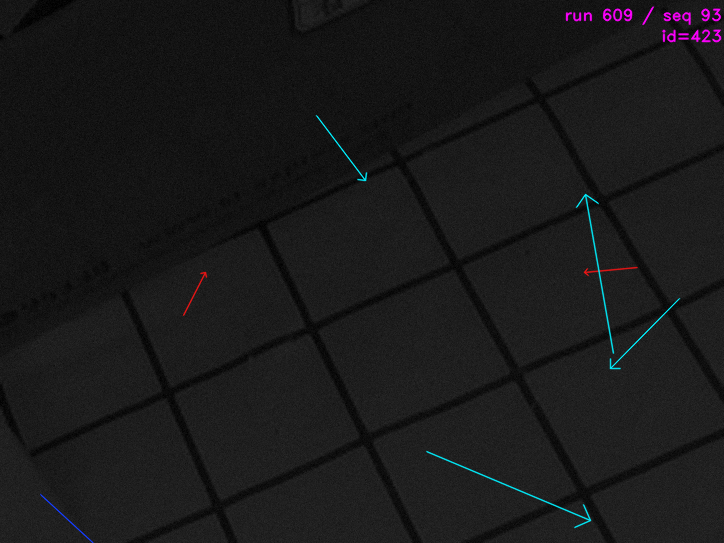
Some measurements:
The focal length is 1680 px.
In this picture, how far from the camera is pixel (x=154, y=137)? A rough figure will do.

The depth is 451 mm.

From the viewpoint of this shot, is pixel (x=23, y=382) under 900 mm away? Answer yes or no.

Yes.

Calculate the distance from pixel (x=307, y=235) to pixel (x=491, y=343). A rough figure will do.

Straight line: 67 mm.

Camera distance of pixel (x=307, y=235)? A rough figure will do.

Around 532 mm.

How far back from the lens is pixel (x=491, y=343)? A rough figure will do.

The camera is 512 mm from pixel (x=491, y=343).

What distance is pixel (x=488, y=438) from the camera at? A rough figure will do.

Close to 499 mm.

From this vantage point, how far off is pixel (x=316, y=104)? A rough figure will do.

The camera is 484 mm from pixel (x=316, y=104).

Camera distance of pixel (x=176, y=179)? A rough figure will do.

Roughly 478 mm.

